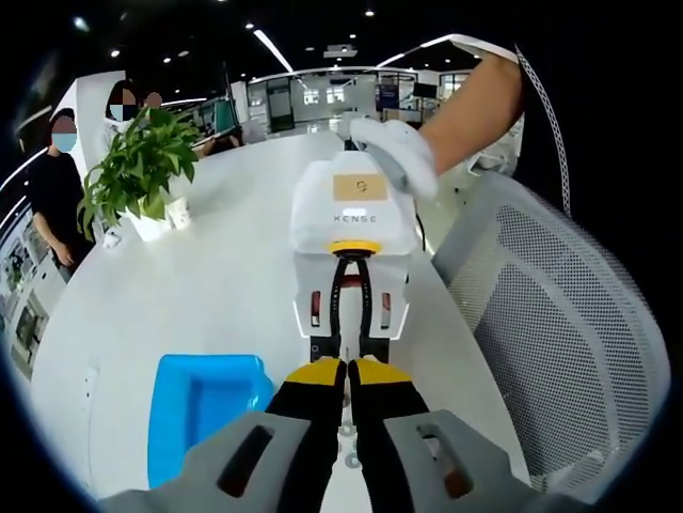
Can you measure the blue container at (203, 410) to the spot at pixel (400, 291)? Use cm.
approx. 23.3 cm

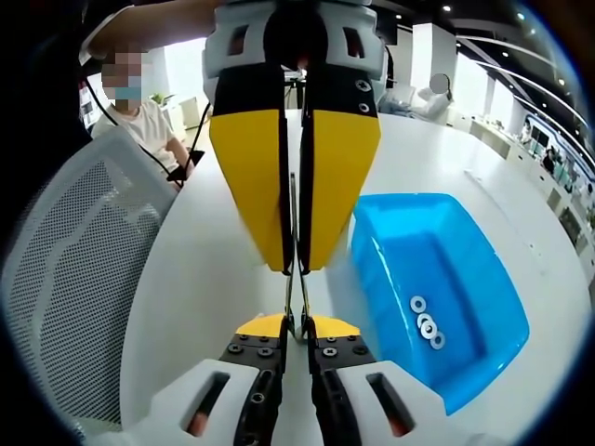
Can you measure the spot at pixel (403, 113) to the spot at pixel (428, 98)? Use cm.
approx. 42.5 cm

